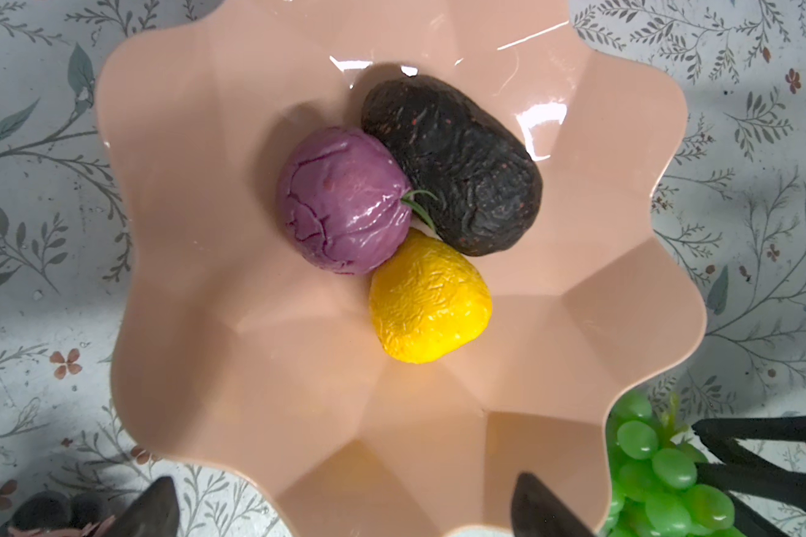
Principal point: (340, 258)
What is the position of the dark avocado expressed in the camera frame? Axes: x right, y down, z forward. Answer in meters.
(0.049, -0.039, 0.168)
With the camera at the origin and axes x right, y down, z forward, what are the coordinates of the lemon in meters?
(0.035, 0.012, 0.166)
